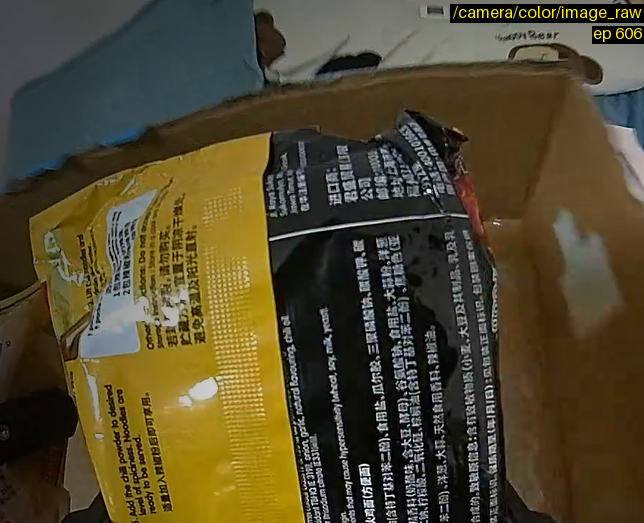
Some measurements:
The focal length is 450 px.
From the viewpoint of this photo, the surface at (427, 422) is 0.073 meters away.
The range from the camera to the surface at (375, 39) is 0.737 meters.
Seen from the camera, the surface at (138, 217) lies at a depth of 0.087 meters.
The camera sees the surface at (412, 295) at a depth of 0.076 meters.
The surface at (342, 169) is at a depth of 0.085 meters.
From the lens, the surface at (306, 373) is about 0.075 meters away.
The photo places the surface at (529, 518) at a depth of 0.073 meters.
